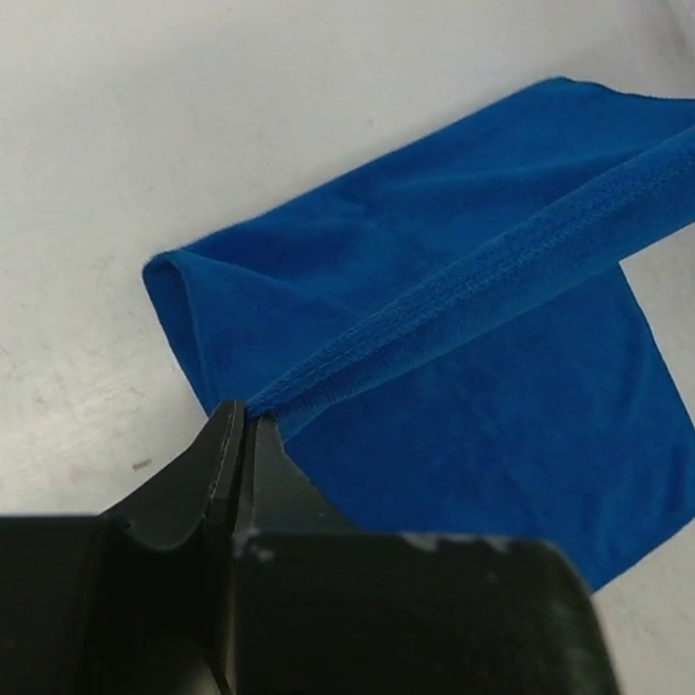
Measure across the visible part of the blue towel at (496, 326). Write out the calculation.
Physical span ≈ 31.3 cm
Opposite edges: (414, 144), (611, 578)
Apparent span = √((611 − 414)² + (578 − 144)²) = 477 px
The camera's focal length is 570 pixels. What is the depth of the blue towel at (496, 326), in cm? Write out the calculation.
Distance = focal length × physical span ÷ apparent span = 570 × 31.3 ÷ 477 = 37.4 cm
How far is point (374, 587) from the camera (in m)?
0.03
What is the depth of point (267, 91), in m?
0.36
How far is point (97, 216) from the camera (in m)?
0.34
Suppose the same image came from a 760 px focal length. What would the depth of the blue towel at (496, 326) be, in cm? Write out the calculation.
Distance = focal length × physical span ÷ apparent span = 760 × 31.3 ÷ 477 = 49.9 cm
